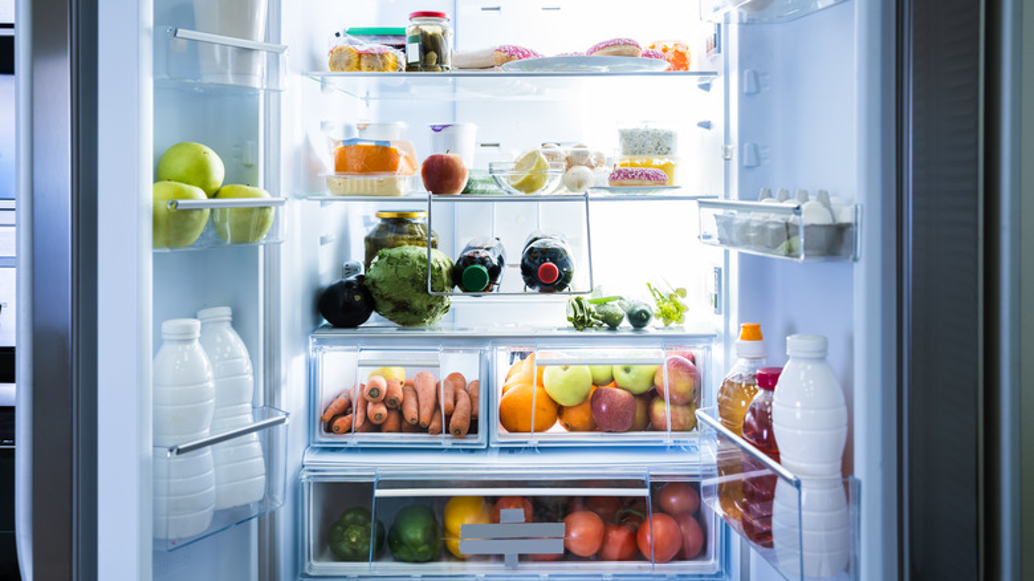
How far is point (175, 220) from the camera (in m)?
1.33
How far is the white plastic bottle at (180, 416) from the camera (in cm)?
135.6
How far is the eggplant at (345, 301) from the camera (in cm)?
204.3
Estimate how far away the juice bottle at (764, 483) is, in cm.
141.0
